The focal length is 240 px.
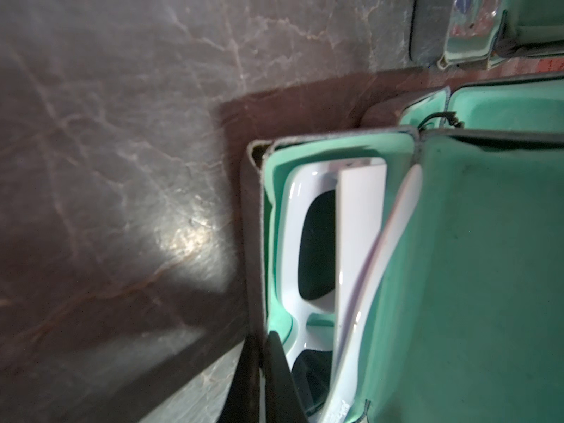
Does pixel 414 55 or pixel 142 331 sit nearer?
pixel 142 331

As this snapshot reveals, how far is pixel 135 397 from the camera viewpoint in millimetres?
74

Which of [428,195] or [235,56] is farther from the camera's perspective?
[428,195]

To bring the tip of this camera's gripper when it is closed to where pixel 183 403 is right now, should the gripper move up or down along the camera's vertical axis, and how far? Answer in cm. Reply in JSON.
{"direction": "down", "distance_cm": 1.9}

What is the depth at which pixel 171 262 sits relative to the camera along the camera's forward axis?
0.07m

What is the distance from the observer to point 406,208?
0.09 meters

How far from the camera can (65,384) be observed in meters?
0.06

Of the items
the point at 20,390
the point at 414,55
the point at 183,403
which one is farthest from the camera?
the point at 414,55

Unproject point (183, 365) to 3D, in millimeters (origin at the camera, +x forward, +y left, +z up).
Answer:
(83, 36, -52)

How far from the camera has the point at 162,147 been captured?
5.9 cm

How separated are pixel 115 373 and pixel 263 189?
0.07 m

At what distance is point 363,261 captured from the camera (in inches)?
3.43

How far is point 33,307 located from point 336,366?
98mm

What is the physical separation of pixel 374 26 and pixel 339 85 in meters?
0.03

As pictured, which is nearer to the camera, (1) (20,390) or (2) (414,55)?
(1) (20,390)

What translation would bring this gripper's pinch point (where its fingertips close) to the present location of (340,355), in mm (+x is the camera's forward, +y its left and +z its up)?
(0, -31, -3)

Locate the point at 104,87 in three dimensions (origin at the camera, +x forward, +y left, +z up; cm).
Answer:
(4.8, 3.8, 2.5)

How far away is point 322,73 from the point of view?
0.09 m

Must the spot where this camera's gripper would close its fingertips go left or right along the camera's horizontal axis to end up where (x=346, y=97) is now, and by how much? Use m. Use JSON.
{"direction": "right", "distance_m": 0.035}

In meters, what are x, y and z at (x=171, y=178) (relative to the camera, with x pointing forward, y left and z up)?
(0.063, 0.031, 0.008)

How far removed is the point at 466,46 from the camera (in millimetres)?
133

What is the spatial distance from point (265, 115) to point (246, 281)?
2.24 inches

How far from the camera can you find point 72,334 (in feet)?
0.18

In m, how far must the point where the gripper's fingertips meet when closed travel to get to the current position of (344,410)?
0.06

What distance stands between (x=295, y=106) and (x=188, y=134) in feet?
0.14

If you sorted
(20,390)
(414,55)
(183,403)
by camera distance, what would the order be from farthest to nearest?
(414,55) → (183,403) → (20,390)

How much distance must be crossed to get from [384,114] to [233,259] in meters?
0.09
